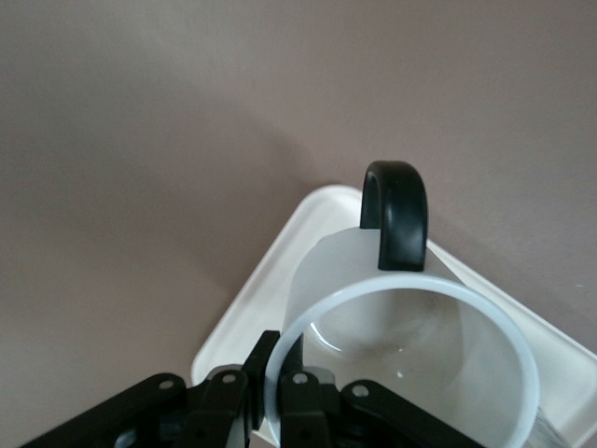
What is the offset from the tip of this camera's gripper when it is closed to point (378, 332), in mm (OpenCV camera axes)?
(53, -4, 35)

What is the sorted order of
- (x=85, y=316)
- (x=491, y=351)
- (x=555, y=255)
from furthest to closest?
(x=85, y=316), (x=555, y=255), (x=491, y=351)

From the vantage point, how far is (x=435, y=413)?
0.528 feet

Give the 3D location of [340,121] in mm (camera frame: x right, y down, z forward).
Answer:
(29, -79, 269)

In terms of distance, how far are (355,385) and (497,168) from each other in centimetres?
22.5

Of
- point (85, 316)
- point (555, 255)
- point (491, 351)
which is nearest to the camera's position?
point (491, 351)

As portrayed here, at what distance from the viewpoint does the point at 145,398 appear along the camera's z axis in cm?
10.6

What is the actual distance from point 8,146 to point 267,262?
0.22m

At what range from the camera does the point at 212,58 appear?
265 millimetres

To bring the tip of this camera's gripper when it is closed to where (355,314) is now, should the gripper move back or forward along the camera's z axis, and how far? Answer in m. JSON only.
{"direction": "forward", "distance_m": 0.035}

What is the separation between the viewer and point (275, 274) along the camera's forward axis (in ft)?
0.94

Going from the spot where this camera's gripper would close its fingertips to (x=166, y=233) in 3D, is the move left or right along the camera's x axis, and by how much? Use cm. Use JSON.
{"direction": "left", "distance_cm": 9.8}

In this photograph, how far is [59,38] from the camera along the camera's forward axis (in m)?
0.27

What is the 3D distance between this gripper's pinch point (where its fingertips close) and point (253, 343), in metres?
0.14

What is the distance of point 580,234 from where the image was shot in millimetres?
277

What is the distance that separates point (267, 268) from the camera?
11.23 inches

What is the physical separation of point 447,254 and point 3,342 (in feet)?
1.26

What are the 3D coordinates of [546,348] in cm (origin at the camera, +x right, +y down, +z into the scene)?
(20.0, 9.9, 29.3)

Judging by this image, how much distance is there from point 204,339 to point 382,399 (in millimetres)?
231

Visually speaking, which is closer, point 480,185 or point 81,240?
point 480,185

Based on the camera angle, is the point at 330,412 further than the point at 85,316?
No

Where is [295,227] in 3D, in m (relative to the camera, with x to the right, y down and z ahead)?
(-0.005, 0.000, 0.278)

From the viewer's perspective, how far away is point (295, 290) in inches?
5.99

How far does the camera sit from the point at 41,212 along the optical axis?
292mm

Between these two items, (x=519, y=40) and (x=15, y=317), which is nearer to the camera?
(x=519, y=40)

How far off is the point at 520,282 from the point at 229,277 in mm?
233

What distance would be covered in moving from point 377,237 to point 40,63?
28.6 centimetres
